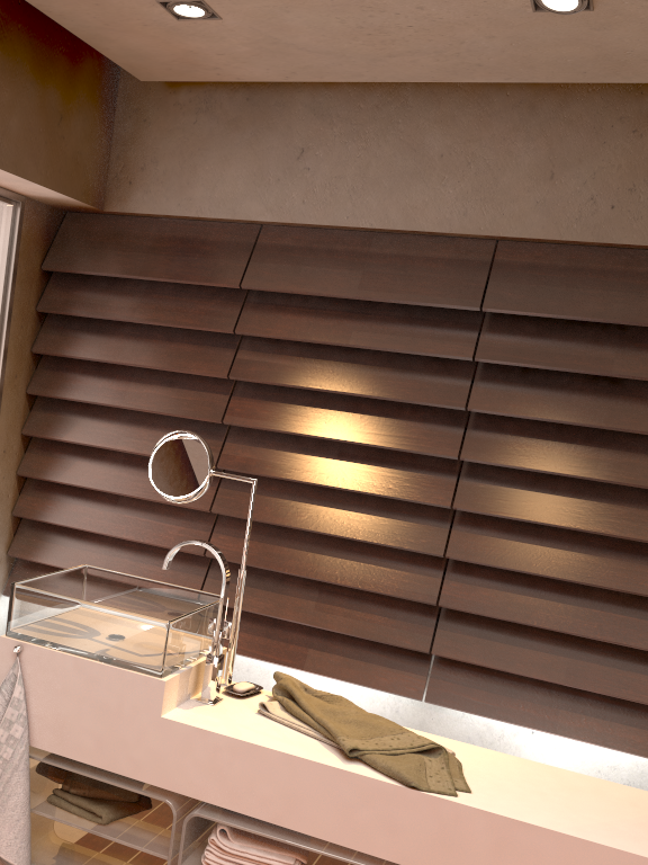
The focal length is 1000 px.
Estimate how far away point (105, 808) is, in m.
2.326
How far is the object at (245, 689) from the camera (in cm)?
236.3
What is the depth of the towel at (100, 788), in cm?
239.2
